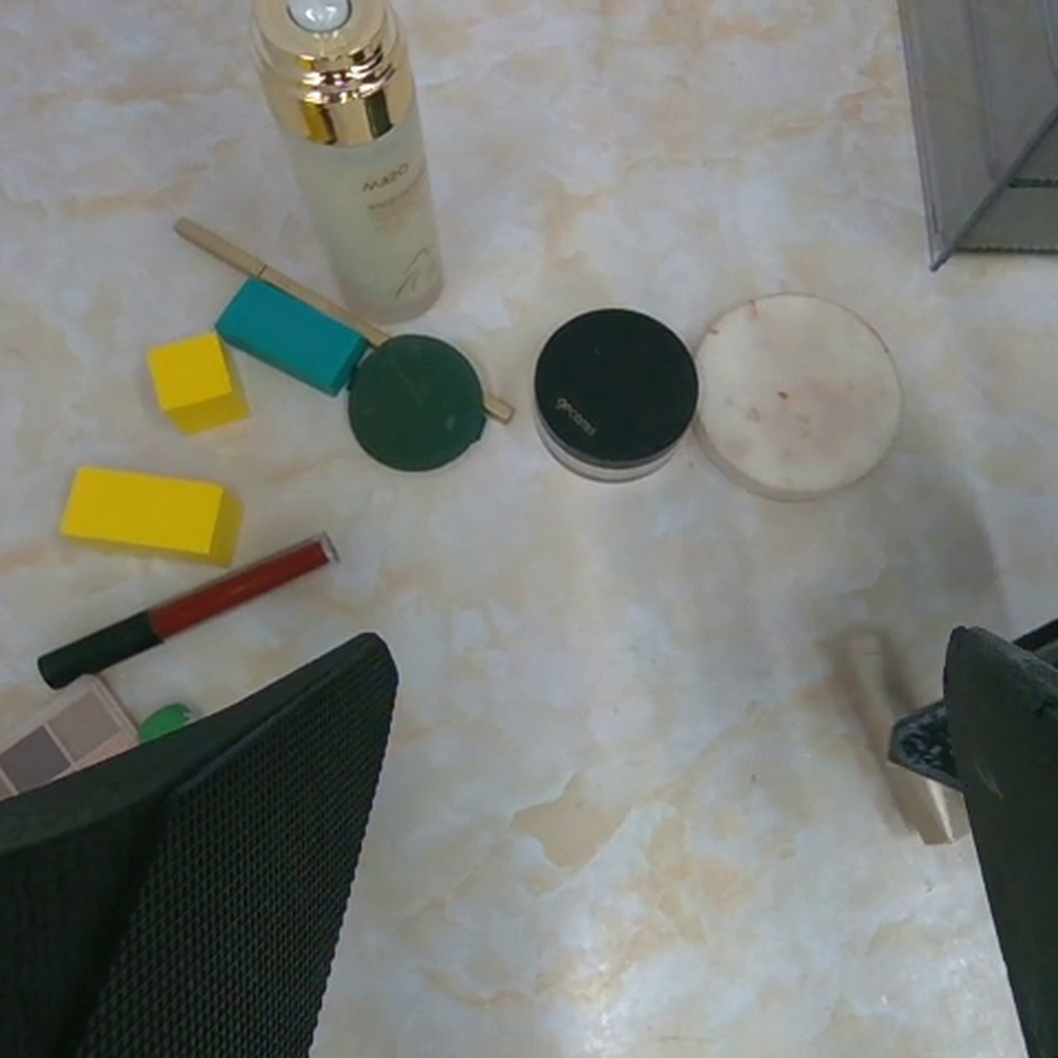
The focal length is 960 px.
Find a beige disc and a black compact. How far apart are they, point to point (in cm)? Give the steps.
Beige disc: pixel (799, 395), depth ≈ 38.4 cm
Black compact: pixel (616, 393), depth ≈ 35.8 cm
Gap across the image ≈ 7.2 cm
Depth gap = 38.4 - 35.8 = 2.6 cm
Distance = √(gap across the image² + depth gap²) = √(7.2² + 2.6²) = 7.7 cm
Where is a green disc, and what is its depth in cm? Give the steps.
Position in the image: (417, 400)
Edges: (393, 337), (437, 469)
Size in the image = √((437 - 393)² + (469 - 337)²) = 139 px
Actual size ≈ 5.4 cm
Distance = focal length · actual size / size in the image = 960 · 5.4 / 139 = 37.3 cm
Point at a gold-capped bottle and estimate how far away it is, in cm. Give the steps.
Position in the image: (358, 155)
Edges: (293, 168), (422, 141)
Size in the image = √((422 - 293)² + (168 - 141)²) = 132 px
Actual size ≈ 4.0 cm
Distance = focal length · actual size / size in the image = 960 · 4.0 / 132 = 29.1 cm
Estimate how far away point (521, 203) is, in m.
0.404
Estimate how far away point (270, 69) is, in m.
0.255
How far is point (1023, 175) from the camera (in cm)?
36.5
